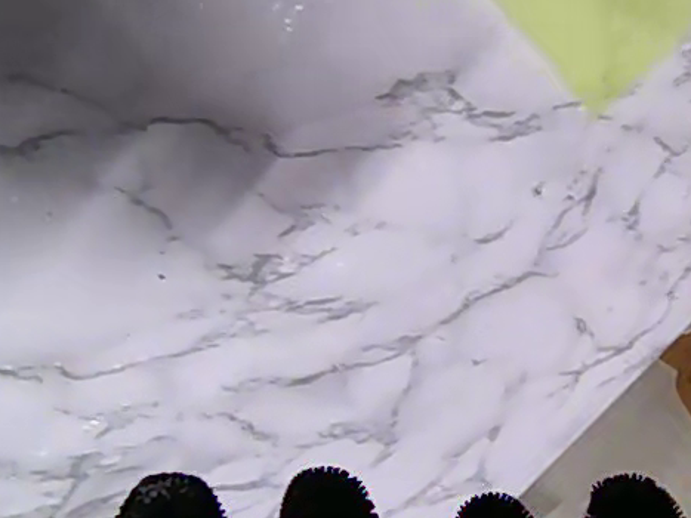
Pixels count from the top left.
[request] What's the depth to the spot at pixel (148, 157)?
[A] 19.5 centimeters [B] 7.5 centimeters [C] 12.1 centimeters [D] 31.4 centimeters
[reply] A
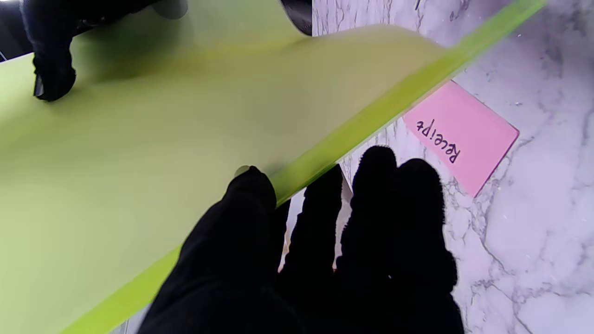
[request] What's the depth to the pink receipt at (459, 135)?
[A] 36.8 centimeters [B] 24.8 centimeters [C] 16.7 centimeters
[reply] B
